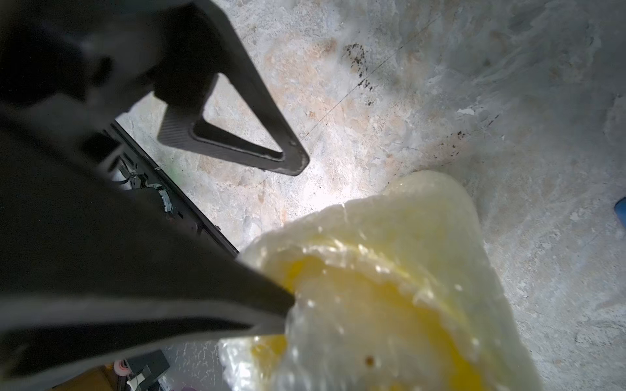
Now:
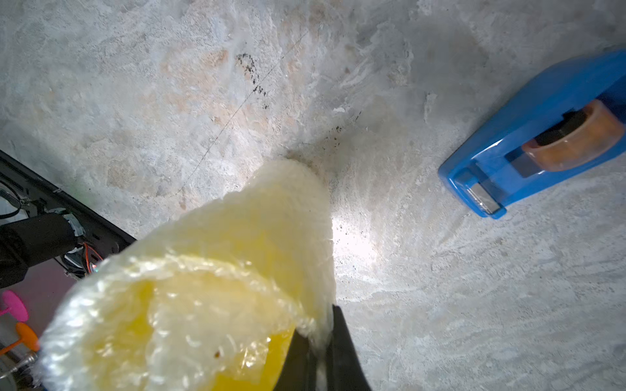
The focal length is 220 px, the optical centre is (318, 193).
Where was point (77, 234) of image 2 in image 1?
[166, 209]
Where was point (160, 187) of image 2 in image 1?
[243, 177]
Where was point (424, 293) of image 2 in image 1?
[555, 368]
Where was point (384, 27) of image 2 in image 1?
[557, 6]
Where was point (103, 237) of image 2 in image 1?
[186, 216]
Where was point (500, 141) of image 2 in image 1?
out of view
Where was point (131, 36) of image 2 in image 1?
[242, 29]
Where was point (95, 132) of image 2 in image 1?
hidden
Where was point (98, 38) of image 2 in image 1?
hidden
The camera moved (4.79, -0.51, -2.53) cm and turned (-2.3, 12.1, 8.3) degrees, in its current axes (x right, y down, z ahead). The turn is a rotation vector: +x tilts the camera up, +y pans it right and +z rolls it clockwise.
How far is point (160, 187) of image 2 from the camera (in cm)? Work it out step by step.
In image 1: (243, 177)
Lens distortion: small
Corrected for the turn = (243, 177) rotated by (2.3, -12.1, -8.3) degrees = (184, 182)
Parallax in x = 184 − 160 = 24 px
Pixels from centre = 184 − 318 = -134 px
Depth = (focal length × move right − pixels from centre × move ahead) ÷ parallax = (220 × 4.79 − (-134) × (-2.53)) ÷ 24 = (1053.8 − 339.02) ÷ 24 = 714.78 ÷ 24 = 29.8 cm
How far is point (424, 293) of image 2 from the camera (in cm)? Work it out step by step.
In image 1: (555, 368)
Lens distortion: small, but non-square pixels can throw off triangulation
Depth by eye ≈ 24.3 cm
